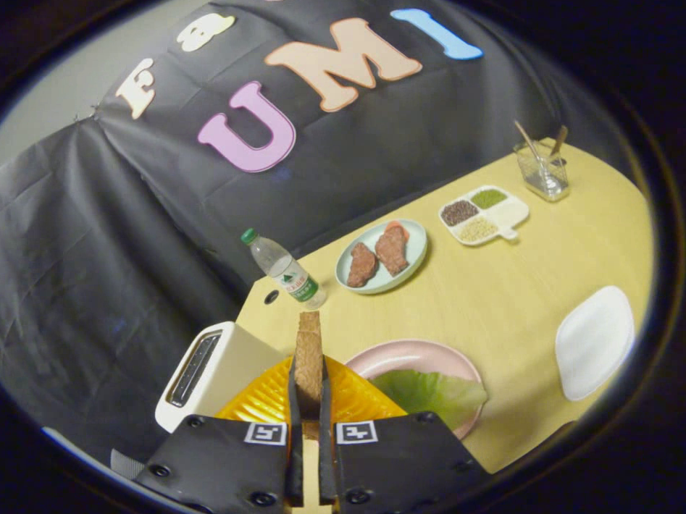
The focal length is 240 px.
- Which is the more distant of the point at (472, 362) and the point at (262, 137)?
A: the point at (472, 362) B: the point at (262, 137)
- B
- From where this photo was taken, how far away is the point at (443, 137)?
A: 39.6 cm B: 123.3 cm C: 84.4 cm D: 57.8 cm
- D
- What's the z-distance of the point at (330, 216) from the camera?
A: 151.1 cm B: 77.6 cm C: 39.8 cm
- B
- I'd like the distance from the camera to the point at (441, 307).
A: 8.9 cm B: 16.9 cm C: 62.1 cm D: 32.4 cm
- D
